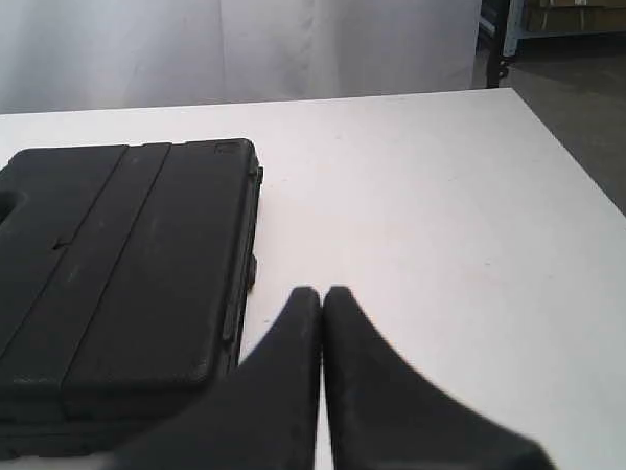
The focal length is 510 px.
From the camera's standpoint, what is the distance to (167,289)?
302mm

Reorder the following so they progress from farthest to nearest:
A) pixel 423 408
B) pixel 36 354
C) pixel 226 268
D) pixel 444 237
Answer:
pixel 444 237
pixel 226 268
pixel 36 354
pixel 423 408

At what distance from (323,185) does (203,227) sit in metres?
0.18

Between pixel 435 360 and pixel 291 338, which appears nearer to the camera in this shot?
pixel 291 338

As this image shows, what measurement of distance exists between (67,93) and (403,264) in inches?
24.87

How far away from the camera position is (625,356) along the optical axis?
332 mm

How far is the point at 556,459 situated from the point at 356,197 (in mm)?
270

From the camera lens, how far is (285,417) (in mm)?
66

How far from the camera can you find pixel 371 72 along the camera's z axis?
770 millimetres

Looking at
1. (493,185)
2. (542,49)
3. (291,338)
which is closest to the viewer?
(291,338)

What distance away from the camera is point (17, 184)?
1.355 ft

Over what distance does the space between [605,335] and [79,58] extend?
29.43 inches

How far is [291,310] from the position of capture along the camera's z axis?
0.10 meters

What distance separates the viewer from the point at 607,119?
208.1 centimetres

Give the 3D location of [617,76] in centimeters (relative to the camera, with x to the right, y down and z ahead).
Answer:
(143.4, -74.5, 241.8)

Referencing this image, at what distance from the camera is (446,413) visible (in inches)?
2.62

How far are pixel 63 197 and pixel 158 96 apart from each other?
0.43 metres

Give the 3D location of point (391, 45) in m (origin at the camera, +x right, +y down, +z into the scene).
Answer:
(0.116, -0.280, 0.752)

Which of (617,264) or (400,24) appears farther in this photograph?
(400,24)

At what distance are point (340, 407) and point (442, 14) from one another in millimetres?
775

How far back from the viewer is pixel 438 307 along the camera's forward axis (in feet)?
1.22

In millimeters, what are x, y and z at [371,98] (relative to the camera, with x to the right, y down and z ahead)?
(76, -176, 661)

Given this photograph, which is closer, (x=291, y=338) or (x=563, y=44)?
(x=291, y=338)
